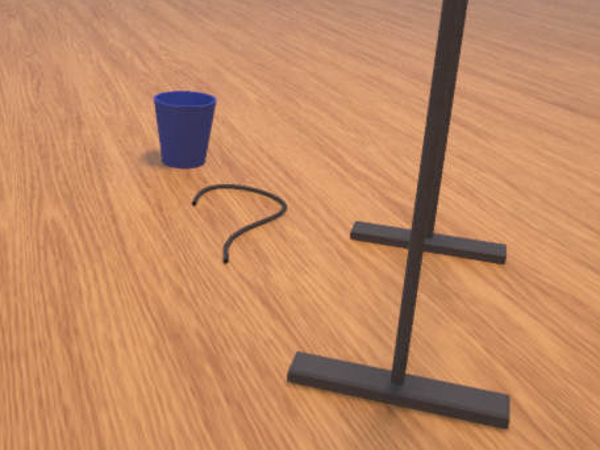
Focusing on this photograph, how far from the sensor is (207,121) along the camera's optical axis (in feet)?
3.335

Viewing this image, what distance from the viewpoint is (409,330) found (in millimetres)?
581

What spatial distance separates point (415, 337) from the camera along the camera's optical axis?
687mm

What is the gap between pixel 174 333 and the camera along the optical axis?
65.8 centimetres

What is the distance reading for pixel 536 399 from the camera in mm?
619

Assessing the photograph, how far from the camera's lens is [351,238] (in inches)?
33.94

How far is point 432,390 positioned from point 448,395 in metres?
0.012

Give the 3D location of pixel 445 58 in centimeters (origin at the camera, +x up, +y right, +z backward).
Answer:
(10.4, 9.1, -50.3)

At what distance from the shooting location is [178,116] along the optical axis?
0.994 meters

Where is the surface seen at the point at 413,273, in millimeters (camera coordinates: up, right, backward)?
(-33, 78, -562)

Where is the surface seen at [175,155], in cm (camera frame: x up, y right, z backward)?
(9.0, -16.2, -102.4)

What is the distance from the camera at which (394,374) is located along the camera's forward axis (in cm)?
59.6

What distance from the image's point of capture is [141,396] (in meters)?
0.575
